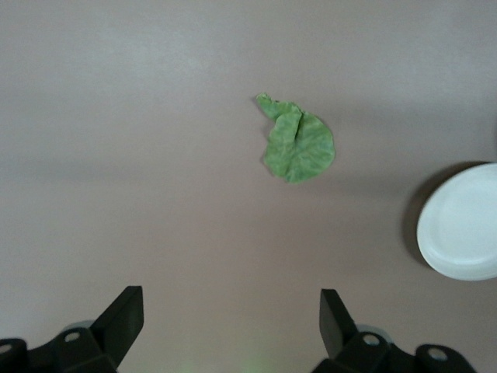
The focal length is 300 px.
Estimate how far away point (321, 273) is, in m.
0.53
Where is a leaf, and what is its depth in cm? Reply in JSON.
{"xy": [300, 148], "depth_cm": 45.4}
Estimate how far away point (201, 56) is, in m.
0.42
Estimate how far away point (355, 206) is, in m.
0.49
